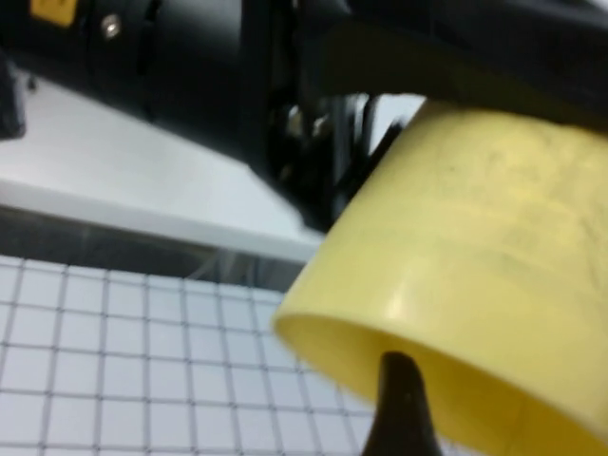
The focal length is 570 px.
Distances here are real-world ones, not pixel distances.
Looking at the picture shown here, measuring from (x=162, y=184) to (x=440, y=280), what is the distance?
0.56m

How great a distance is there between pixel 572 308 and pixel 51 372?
1.464 ft

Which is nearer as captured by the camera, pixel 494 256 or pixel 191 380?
pixel 494 256

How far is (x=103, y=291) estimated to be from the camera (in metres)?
0.54

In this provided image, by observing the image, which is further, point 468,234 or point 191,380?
point 191,380

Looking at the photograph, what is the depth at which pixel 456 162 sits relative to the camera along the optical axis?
0.11 meters

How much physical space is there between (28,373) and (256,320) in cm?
21.9

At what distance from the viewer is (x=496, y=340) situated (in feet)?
0.31

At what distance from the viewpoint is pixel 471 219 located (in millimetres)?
104

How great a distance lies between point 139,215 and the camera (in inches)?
23.35

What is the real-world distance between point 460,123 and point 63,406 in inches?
16.50

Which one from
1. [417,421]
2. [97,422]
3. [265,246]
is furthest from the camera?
[265,246]

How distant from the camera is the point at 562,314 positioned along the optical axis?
9.6cm

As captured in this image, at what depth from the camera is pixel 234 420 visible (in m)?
0.50

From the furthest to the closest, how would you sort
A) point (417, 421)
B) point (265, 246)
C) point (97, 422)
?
point (265, 246) > point (97, 422) > point (417, 421)

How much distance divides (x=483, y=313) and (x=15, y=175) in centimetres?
54.7

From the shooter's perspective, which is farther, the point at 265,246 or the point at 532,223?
the point at 265,246

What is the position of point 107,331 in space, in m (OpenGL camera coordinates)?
(-0.167, -0.086, -0.512)

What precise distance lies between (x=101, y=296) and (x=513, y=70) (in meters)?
0.49

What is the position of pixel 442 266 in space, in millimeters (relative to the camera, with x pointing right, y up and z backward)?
(26, -6, -101)

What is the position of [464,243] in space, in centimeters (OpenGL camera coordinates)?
(3.0, -0.2, -10.2)

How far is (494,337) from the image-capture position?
0.309ft

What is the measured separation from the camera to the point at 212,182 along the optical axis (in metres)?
0.67
